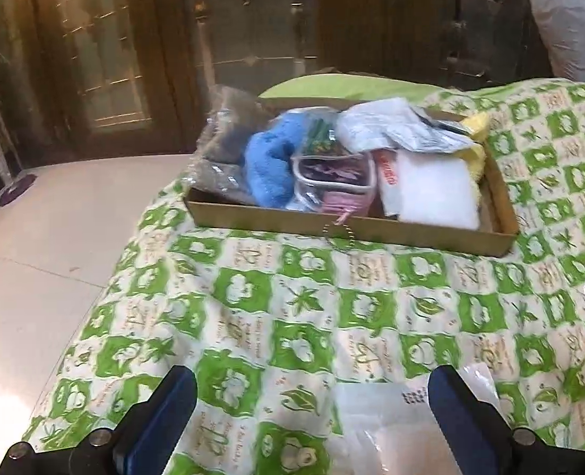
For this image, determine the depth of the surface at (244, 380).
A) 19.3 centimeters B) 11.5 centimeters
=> A) 19.3 centimeters
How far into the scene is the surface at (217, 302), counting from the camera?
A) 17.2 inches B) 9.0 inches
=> B) 9.0 inches
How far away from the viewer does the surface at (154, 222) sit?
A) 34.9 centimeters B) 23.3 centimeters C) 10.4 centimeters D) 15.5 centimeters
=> A) 34.9 centimeters
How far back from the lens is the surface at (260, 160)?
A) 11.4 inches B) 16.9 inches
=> A) 11.4 inches
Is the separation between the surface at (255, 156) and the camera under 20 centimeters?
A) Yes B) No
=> B) No
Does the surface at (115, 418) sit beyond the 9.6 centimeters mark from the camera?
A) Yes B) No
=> A) Yes
